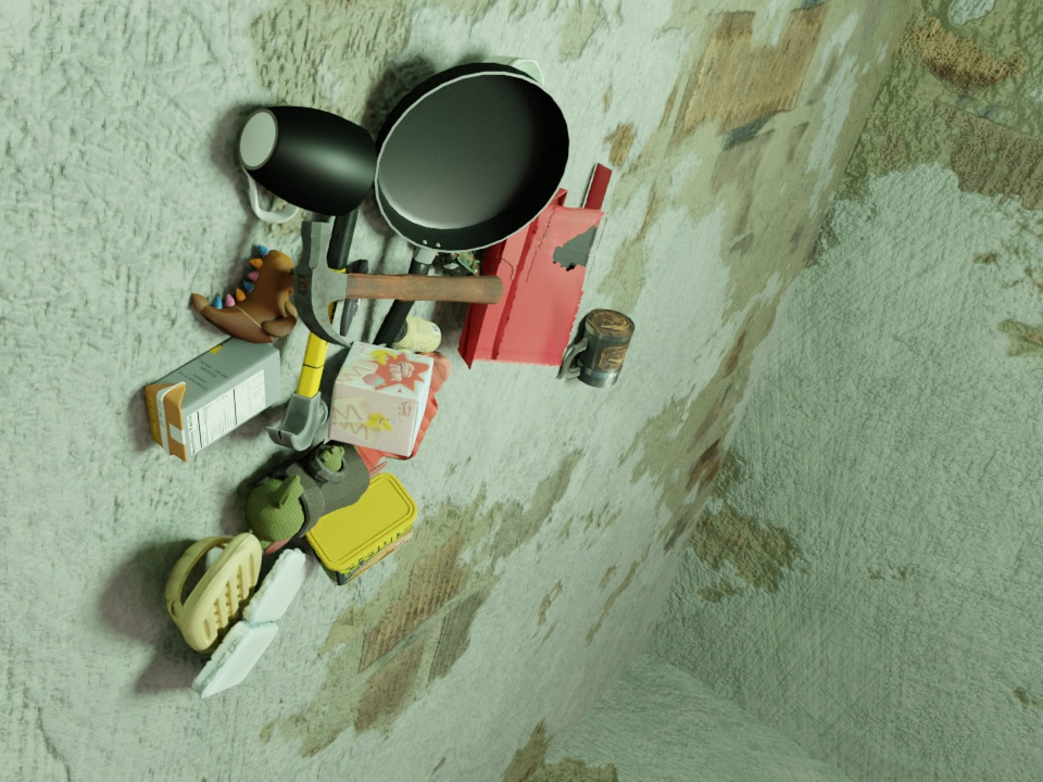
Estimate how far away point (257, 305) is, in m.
0.88
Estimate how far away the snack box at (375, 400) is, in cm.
109.9
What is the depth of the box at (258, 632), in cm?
116.1
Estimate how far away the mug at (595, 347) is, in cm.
164.7
